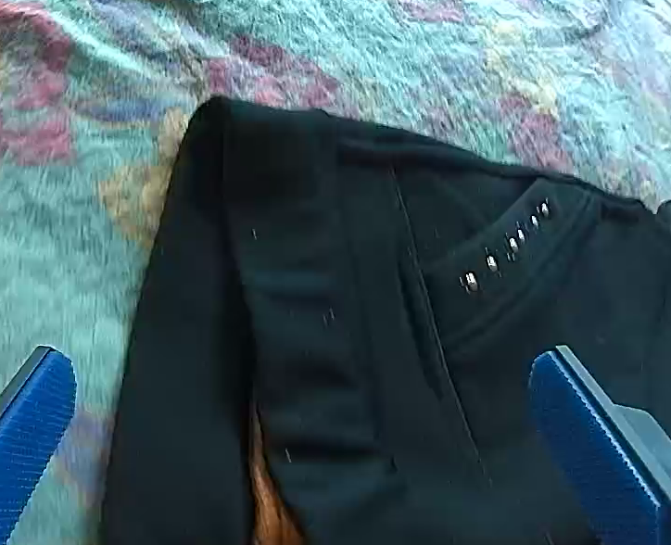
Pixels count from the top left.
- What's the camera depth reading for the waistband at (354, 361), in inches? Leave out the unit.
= 6.6
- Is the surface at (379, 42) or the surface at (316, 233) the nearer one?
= surface at (316, 233)
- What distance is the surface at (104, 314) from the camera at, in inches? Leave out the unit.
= 5.7
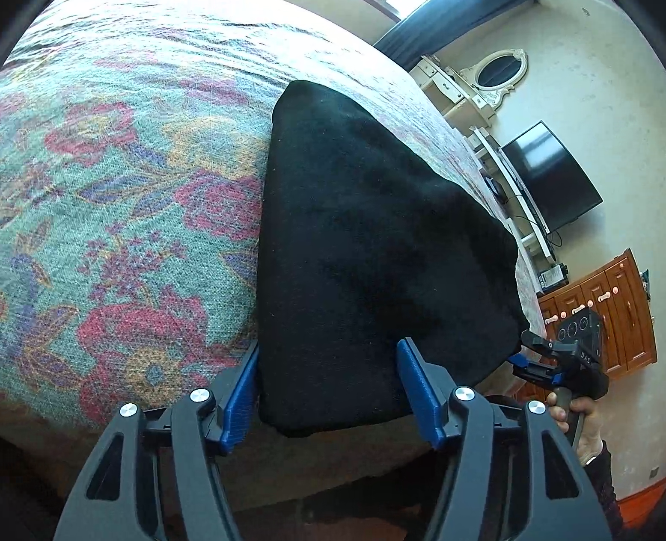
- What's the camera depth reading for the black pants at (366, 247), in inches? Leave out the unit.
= 5.2
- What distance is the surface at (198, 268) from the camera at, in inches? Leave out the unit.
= 4.7
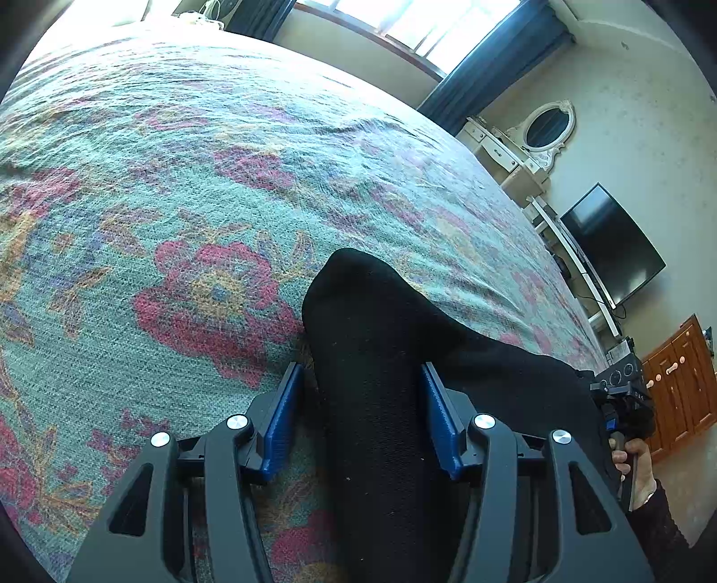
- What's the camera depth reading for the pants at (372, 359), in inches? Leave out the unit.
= 3.8
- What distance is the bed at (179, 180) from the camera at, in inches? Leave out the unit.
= 5.3
